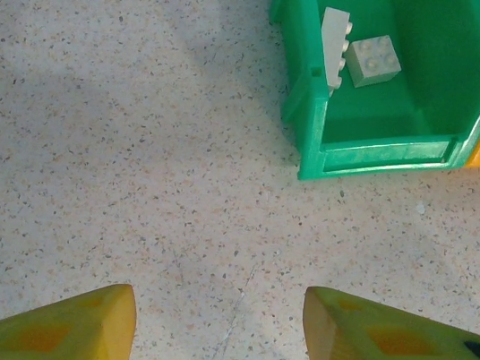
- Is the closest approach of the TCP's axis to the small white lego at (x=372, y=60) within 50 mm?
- no
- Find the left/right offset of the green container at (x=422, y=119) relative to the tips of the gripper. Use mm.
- It's 161 mm to the right.
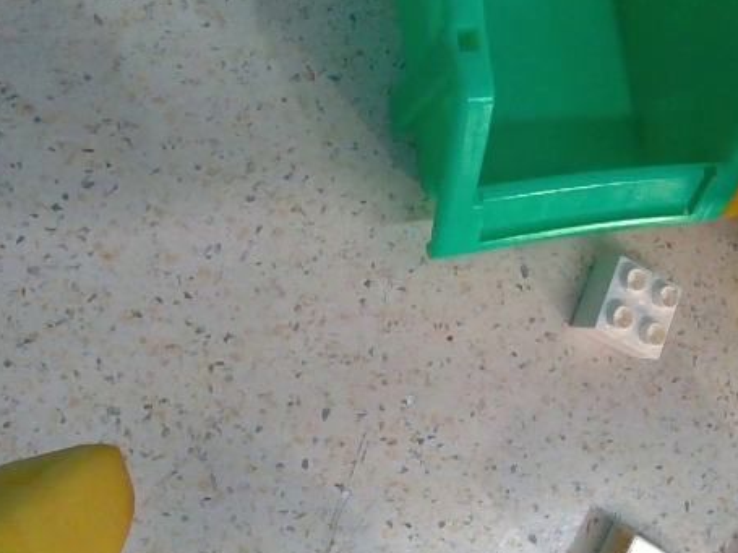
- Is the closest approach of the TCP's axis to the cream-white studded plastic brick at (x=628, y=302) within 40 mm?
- no
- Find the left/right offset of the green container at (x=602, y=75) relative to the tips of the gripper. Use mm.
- It's 69 mm to the right.
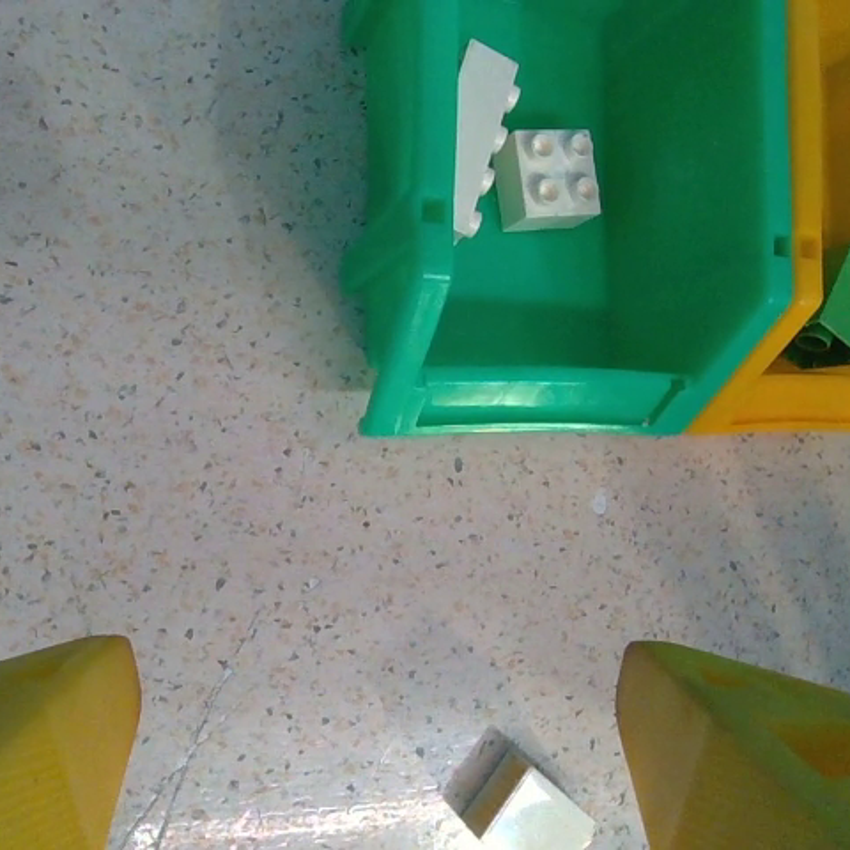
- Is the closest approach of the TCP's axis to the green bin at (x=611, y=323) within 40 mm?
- no
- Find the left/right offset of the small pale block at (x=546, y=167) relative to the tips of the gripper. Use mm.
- It's 60 mm to the right.
